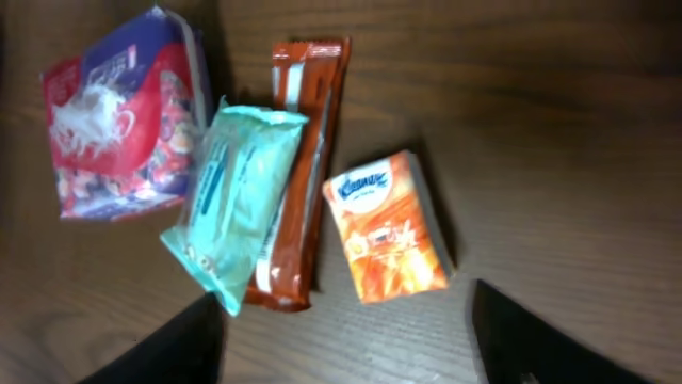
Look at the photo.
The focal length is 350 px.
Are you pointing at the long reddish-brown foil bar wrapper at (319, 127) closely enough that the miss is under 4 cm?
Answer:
Yes.
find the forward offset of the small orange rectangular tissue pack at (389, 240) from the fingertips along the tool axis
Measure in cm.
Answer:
8.3 cm.
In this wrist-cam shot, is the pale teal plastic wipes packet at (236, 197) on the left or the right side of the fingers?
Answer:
Left.
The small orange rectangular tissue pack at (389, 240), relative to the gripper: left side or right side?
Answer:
Right.
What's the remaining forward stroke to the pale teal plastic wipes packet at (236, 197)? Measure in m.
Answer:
0.107 m.
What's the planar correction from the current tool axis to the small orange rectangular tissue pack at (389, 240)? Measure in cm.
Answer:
2.7 cm right; 2.8 cm down.
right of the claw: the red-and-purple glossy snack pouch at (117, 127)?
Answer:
No.
